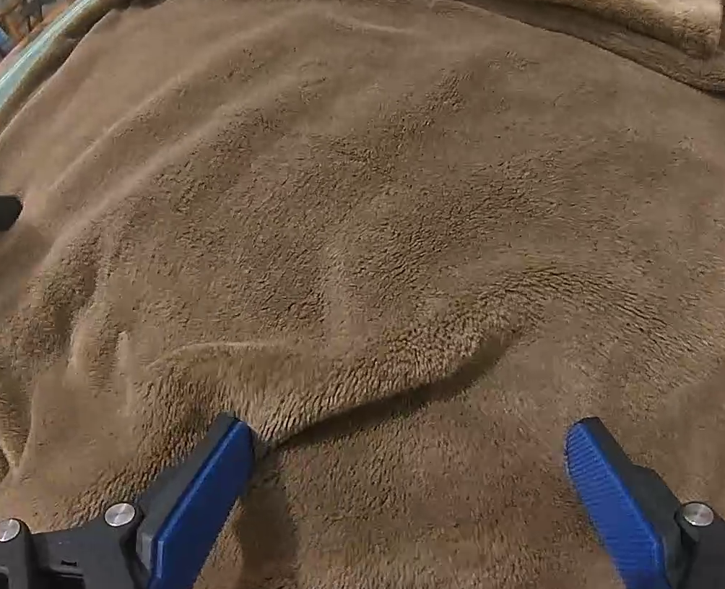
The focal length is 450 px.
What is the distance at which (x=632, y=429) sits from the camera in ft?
0.316

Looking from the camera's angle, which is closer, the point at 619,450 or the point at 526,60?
the point at 619,450

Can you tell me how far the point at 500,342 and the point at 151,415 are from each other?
0.100 meters

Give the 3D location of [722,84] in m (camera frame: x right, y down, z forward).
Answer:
(0.162, -0.098, 0.135)

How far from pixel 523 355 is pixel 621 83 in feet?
0.418

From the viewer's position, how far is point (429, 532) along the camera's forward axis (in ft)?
0.313

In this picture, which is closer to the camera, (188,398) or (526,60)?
(188,398)

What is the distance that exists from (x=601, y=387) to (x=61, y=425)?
17.0 cm

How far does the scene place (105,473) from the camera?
10.9cm

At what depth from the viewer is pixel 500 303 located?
0.376 feet

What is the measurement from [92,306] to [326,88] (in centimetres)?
12.1

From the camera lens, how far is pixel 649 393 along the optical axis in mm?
99

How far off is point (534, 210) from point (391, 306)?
0.175ft

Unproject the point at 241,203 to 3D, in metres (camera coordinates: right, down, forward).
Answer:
(-0.041, -0.030, 0.143)

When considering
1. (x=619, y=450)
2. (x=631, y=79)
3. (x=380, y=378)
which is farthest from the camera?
(x=631, y=79)

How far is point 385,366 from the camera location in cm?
11.2

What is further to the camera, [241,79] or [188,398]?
[241,79]

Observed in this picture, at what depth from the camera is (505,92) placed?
0.490ft

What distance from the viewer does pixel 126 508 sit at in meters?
0.071

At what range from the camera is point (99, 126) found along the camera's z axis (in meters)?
0.182

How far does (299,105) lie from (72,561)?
16.2 cm

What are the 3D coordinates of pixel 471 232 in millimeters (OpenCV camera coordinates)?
(32, -18, 125)

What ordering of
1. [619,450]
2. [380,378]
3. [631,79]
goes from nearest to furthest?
[619,450], [380,378], [631,79]
